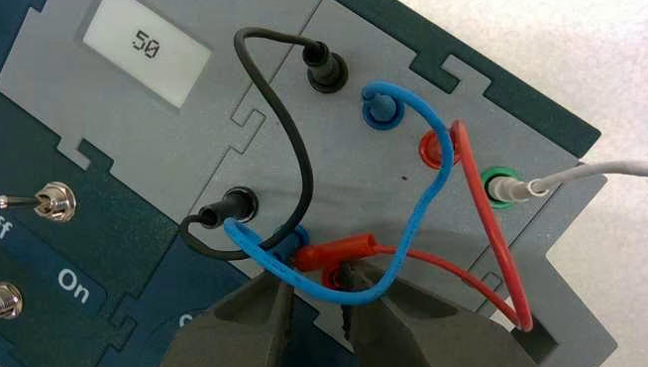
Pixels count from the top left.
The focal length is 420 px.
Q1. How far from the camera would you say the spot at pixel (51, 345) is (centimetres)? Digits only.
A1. 17.9

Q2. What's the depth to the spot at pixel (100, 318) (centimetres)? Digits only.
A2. 17.4

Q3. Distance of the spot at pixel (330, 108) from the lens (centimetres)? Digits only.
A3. 15.4

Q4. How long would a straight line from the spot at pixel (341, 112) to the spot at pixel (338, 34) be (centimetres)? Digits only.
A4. 2.7

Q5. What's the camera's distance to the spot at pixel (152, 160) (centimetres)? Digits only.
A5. 16.5

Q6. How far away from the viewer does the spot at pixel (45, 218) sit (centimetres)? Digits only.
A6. 17.3

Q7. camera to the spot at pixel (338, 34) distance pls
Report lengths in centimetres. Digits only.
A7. 15.1

